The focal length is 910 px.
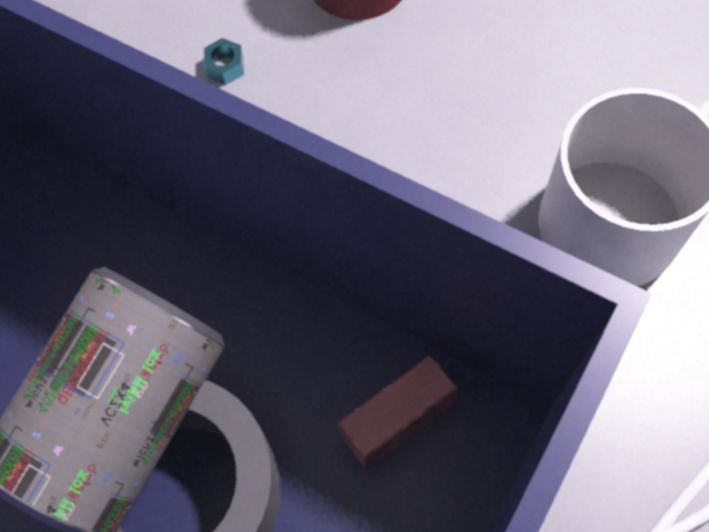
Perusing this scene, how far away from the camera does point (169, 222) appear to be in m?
0.578

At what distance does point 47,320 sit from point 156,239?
0.083 metres

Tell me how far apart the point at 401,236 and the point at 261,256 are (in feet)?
0.524

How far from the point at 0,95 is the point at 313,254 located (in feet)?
0.743

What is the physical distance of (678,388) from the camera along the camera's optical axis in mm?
528

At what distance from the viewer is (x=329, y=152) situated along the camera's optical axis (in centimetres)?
40.2

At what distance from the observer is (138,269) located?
56.6 cm

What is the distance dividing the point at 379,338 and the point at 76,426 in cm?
20.1

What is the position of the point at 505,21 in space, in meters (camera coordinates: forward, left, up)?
(0.634, -0.104, 0.169)

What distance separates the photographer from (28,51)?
474mm

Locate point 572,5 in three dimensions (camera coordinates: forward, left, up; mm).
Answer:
(637, -151, 180)

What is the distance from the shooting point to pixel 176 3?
65.1cm

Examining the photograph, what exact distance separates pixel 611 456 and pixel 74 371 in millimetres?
296

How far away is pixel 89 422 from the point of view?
0.399m

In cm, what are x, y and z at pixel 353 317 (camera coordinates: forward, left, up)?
(54.9, 0.1, -3.1)

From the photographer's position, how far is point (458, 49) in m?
0.627

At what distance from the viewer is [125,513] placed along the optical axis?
0.425m
